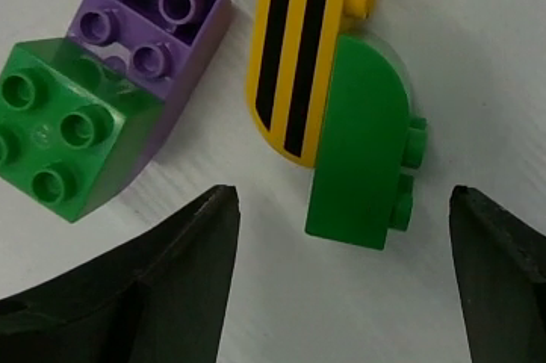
1. From which side of the photo should a sideways-moving cover start so that the green brick at 62,132 stays visible longer than the purple lego at 150,18, right or left?
(A) left
(B) right
(B)
2. If the purple lego at 150,18 should be pushed away from the green brick at 62,132, do the fingers go on its left or right side in the camera image?
(A) left
(B) right
(A)
